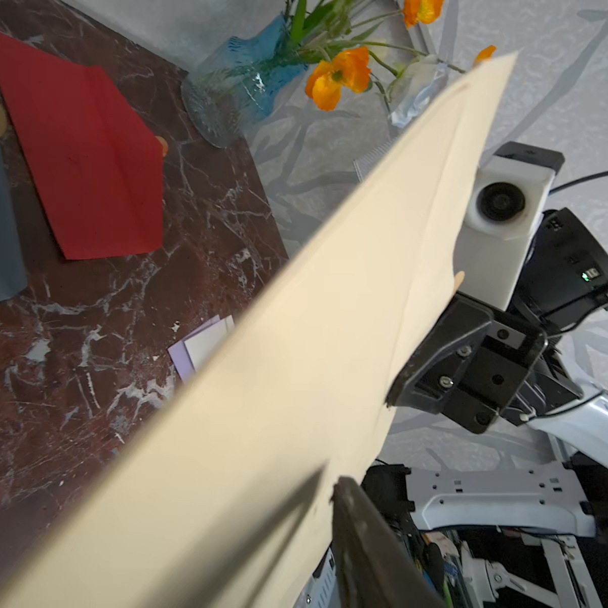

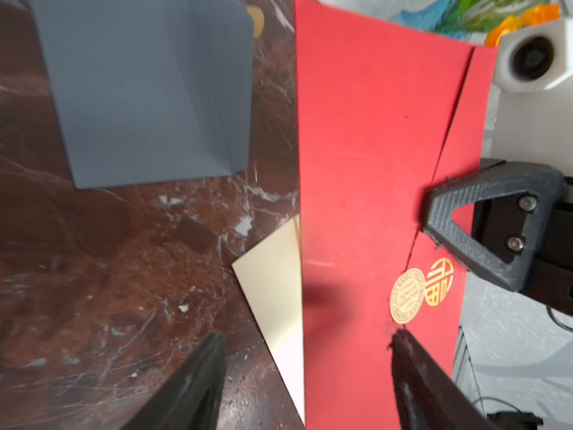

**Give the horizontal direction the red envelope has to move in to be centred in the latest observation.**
left

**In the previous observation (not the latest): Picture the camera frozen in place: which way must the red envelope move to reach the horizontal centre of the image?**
right

